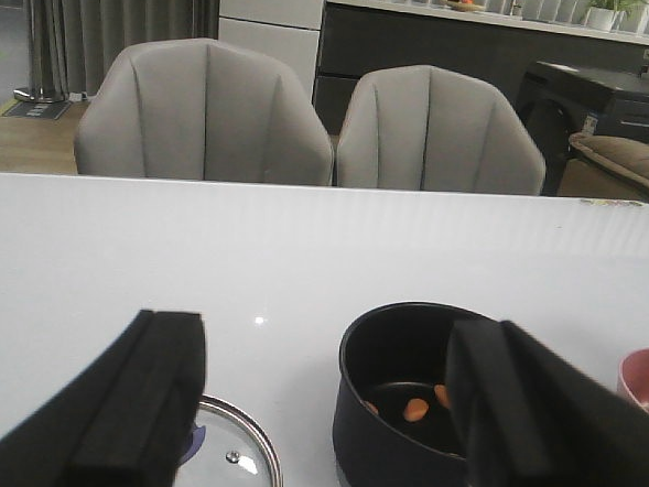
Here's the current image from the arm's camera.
[request] From where this photo was taken, how far away is the surface at column 260, row 140 in centimeters?
[reply] 113.6
[request] From where this photo was taken, how far away is the surface at column 269, row 164 in centimeters?
[reply] 114.2
[request] From where this photo was taken, how far away is the surface at column 566, row 118 in centimeters?
[reply] 209.0
[request] From where this photo was taken, how far away is the surface at column 252, row 228 in centimeters?
[reply] 75.7
[request] From where this photo was taken, how far away is the surface at column 525, row 382 in centimeters?
[reply] 9.1
[request] From where this photo was taken, how far away is the surface at column 116, row 273 in centimeters?
[reply] 61.6
[request] Report the depth value at the surface at column 294, row 138. [centimeters]
[reply] 110.5
